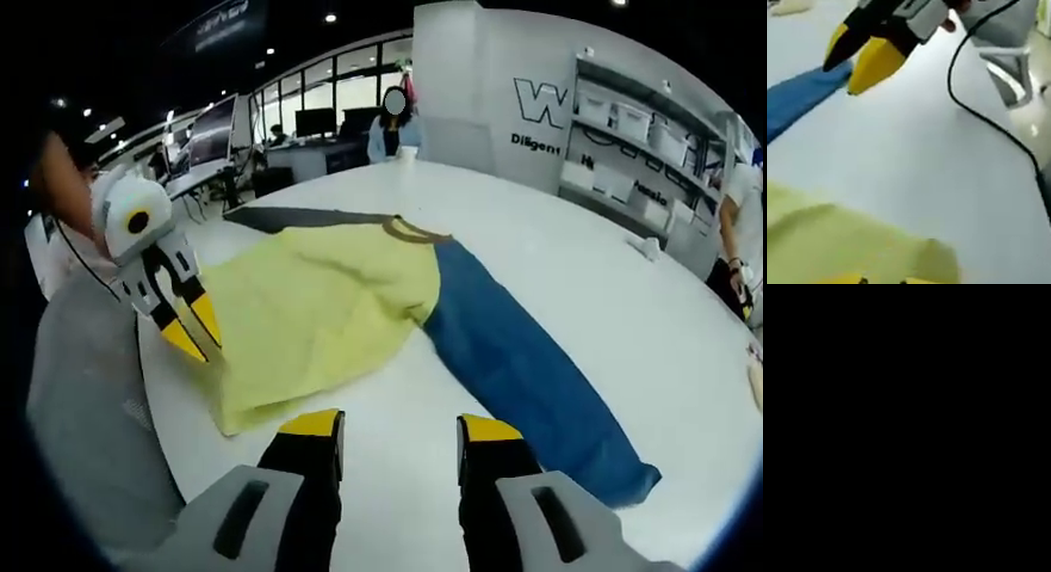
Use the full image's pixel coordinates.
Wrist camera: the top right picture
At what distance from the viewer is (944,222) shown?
0.199 m

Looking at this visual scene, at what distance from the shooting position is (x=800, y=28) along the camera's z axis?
72.0cm

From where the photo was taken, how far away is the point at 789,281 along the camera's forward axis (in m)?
0.149

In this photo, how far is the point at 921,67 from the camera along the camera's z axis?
0.442 m

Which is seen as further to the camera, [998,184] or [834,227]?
[998,184]

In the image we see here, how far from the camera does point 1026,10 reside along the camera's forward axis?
0.824m

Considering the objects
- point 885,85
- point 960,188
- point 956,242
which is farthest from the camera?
point 885,85

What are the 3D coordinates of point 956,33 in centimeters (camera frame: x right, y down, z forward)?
(11.6, -25.9, 63.8)

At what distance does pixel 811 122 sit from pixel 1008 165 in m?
0.214

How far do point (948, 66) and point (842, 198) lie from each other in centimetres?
31.1

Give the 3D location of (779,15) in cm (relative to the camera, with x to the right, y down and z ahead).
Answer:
(-50.9, -51.9, 98.2)

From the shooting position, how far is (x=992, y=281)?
159 mm

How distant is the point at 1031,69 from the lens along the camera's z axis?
8.443 ft

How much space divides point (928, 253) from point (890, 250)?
0.079 feet

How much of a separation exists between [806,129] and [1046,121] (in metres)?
1.840

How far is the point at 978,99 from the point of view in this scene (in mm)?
356

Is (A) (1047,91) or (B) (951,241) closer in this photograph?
(B) (951,241)
